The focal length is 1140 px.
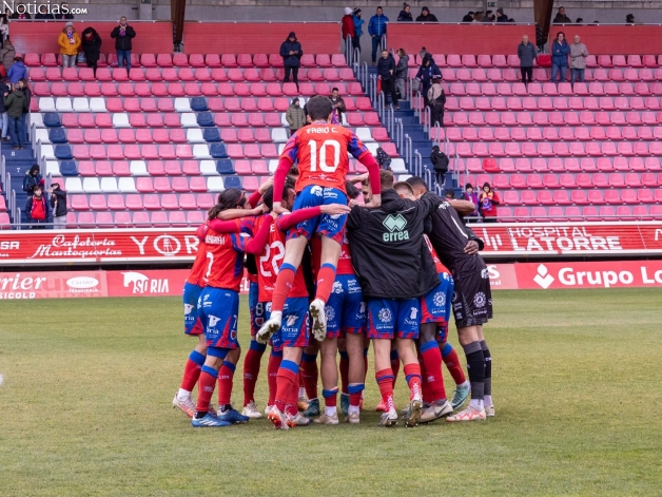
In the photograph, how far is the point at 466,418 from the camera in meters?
8.93

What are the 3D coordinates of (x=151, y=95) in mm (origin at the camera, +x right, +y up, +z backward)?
(-5468, 4650, -34703)

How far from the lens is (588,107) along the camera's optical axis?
36.7m

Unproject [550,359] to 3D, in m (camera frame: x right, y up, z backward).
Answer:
(2.53, -1.27, -13.16)

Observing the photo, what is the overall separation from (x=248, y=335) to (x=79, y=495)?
1120cm

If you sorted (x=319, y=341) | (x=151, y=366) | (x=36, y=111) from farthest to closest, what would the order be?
(x=36, y=111), (x=151, y=366), (x=319, y=341)

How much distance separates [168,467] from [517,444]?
2341 millimetres

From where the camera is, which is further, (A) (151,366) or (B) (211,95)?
(B) (211,95)

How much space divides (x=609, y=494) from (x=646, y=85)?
33.7 metres

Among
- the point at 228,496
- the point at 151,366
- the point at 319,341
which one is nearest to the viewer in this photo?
the point at 228,496

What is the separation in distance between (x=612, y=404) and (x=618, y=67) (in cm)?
3128

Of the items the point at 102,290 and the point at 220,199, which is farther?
the point at 102,290

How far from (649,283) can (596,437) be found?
21442mm

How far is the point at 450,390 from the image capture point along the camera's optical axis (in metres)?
10.8

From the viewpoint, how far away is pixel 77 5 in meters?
37.4

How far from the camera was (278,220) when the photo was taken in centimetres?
886

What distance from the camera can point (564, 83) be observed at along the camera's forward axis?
123ft

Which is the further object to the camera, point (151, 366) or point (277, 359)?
point (151, 366)

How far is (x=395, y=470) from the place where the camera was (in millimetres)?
6796

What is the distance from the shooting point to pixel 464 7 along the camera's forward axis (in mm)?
40362

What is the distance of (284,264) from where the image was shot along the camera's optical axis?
8708 millimetres

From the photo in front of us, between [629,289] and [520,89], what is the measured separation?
1174 centimetres

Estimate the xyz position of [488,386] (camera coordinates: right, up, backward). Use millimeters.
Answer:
(1276, -1118, -9262)
